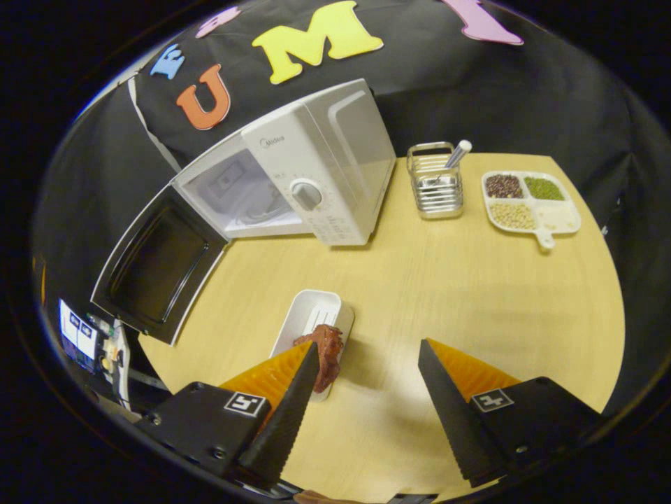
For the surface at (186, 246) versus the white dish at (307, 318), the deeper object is the surface at (186, 246).
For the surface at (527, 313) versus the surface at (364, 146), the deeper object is the surface at (364, 146).
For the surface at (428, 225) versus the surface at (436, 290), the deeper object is the surface at (428, 225).
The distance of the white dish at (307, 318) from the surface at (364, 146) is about 291 mm.
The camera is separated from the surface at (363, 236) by 311 mm.
